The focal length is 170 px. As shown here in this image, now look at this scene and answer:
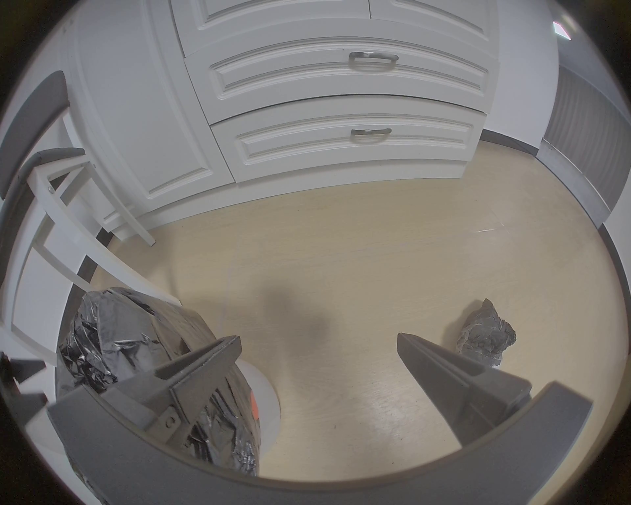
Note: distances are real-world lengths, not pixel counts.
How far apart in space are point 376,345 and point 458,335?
0.161m

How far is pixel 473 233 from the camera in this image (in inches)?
13.97

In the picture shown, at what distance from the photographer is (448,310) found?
26.5 cm

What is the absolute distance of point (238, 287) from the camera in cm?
35.7

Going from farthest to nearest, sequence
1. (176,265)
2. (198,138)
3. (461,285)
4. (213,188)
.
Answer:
1. (213,188)
2. (176,265)
3. (198,138)
4. (461,285)

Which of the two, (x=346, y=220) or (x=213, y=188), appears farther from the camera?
(x=213, y=188)

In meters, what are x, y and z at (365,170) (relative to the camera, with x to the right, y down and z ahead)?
(0.153, -0.251, 0.480)

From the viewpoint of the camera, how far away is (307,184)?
1.669 ft

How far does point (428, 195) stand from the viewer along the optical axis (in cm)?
45.6

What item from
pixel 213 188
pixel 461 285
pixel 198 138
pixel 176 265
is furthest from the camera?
pixel 213 188

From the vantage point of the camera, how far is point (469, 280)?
0.948 ft

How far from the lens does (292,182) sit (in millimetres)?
499

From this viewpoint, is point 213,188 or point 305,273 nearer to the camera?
point 305,273

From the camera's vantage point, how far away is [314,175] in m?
0.485

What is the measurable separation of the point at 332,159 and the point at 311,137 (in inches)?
3.44

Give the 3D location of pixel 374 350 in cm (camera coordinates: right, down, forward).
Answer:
(9.9, 16.3, 25.2)

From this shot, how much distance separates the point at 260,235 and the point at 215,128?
0.302m

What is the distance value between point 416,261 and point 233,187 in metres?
0.546

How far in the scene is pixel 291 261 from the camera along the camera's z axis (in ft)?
1.244

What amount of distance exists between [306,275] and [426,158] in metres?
0.506

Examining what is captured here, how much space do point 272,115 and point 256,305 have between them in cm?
43.0

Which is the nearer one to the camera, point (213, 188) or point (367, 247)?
point (367, 247)

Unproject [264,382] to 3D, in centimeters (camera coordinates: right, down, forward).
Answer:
(-8.6, 21.7, 23.6)
